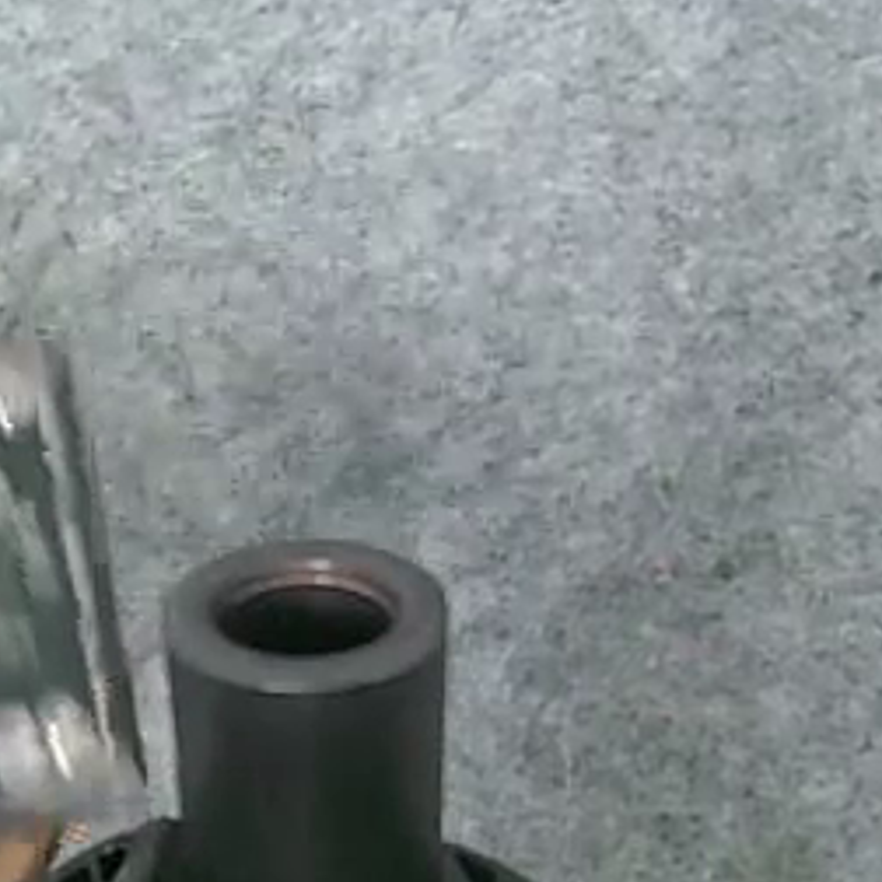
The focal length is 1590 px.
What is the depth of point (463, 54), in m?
0.28
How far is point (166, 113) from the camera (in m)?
0.29
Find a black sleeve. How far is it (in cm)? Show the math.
Location: (306, 778)
Endpoints: (176, 810), (442, 810)
Size in the image = 442 - 176 = 266 px
Real size ~ 2.0 cm
Distance from the camera = focal length * real size / size in the image = 1590 * 2.0 / 266 = 12.0 cm
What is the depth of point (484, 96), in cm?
27.9
